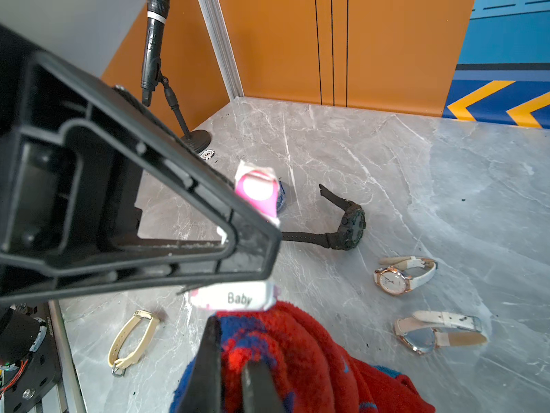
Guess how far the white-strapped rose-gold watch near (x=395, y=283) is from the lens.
About 10 inches.

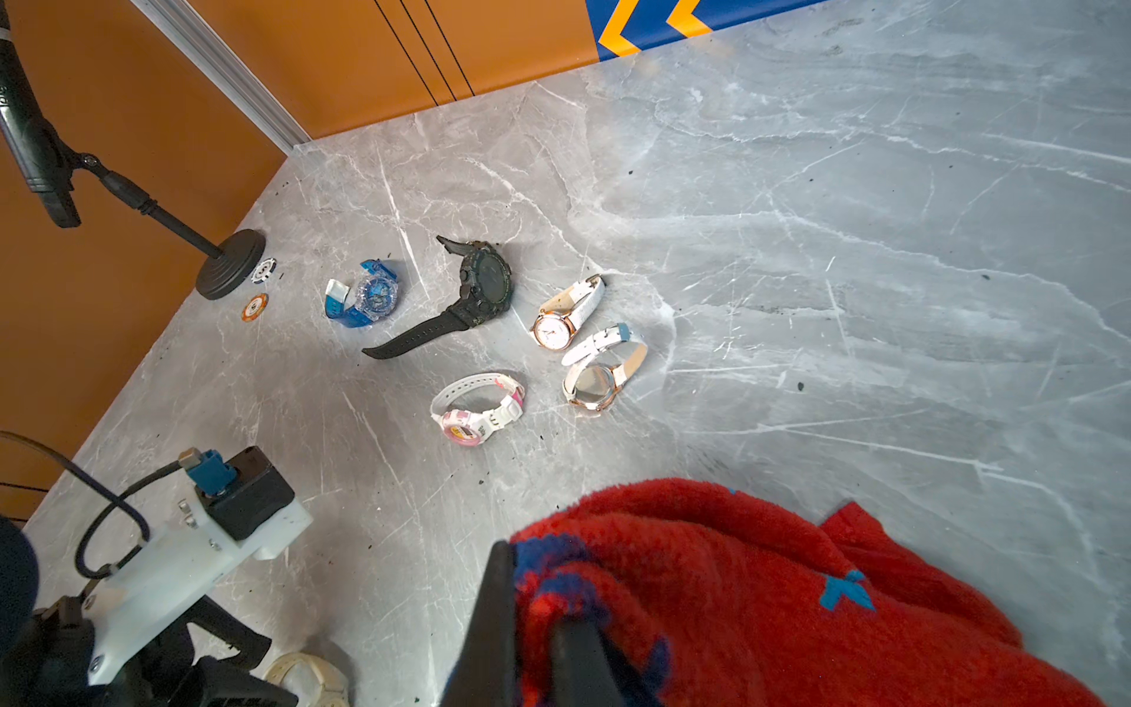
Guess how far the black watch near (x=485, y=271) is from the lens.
About 12 inches.

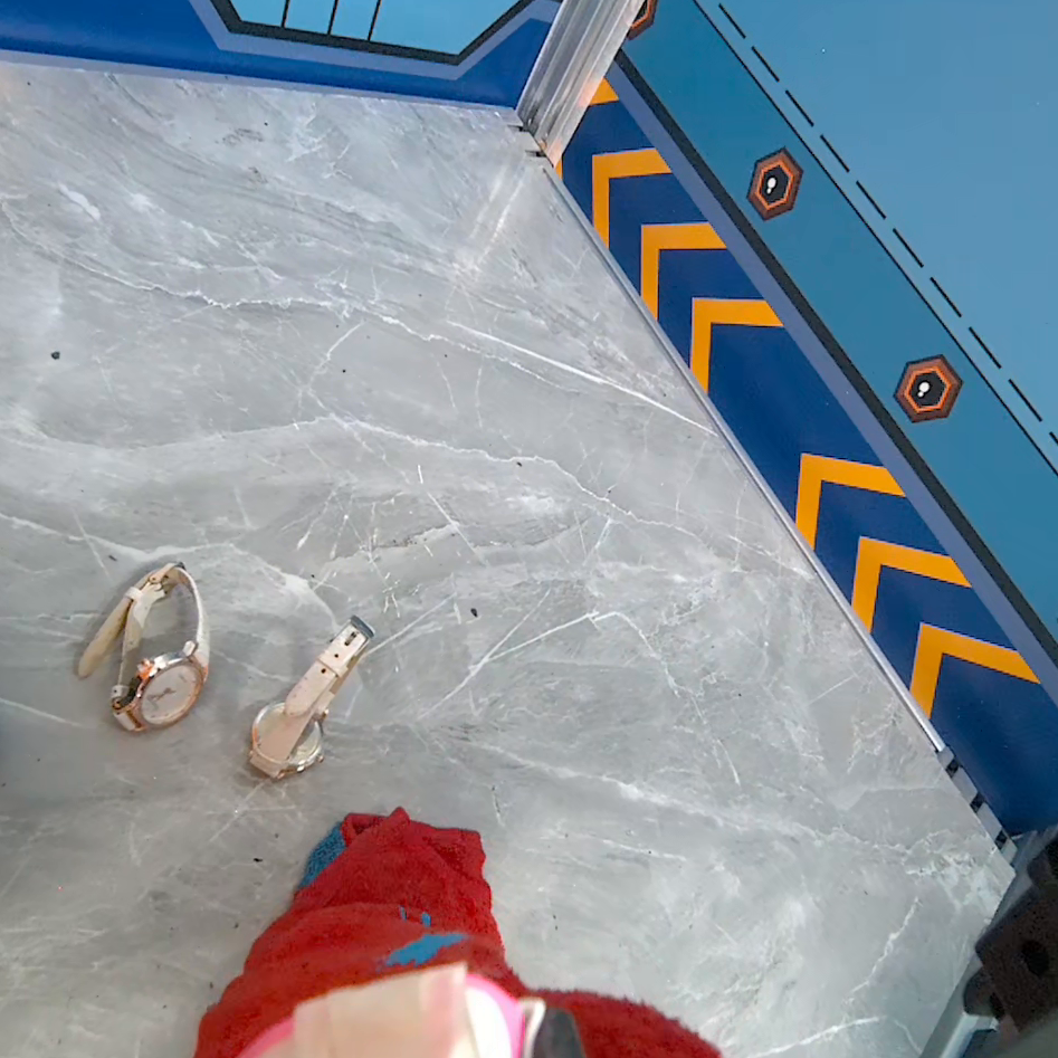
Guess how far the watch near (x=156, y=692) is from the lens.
About 12 inches.

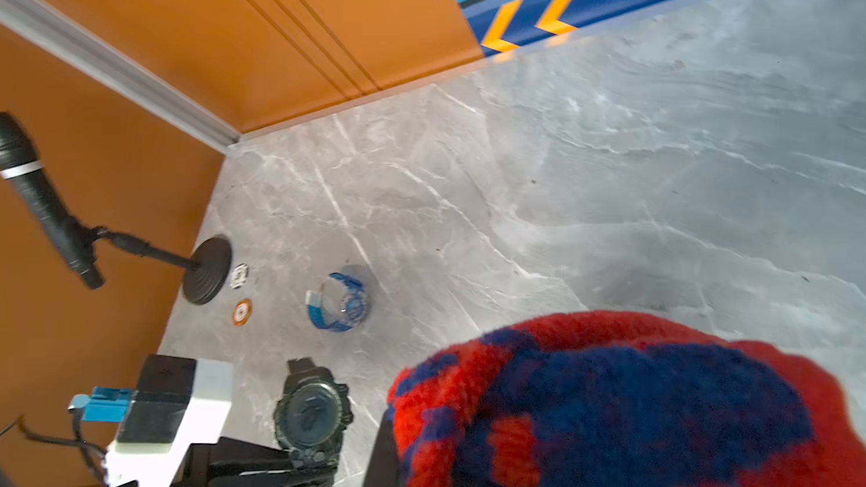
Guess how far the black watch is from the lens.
About 11 inches.

